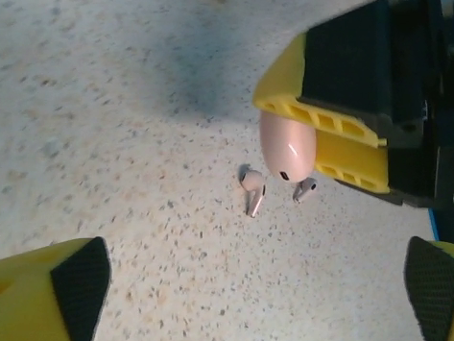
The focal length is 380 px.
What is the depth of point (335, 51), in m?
0.151
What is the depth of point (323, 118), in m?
0.159
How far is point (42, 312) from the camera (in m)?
0.069
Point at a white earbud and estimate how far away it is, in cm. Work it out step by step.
Pixel: (253, 182)
Edges: (249, 170), (258, 209)
Size in the image = √((258 - 249)² + (209 - 170)²) = 40 px
Real size ≈ 2.7 cm
Depth = focal length × real size / size in the image = 380 × 2.7 / 40 = 25.6 cm
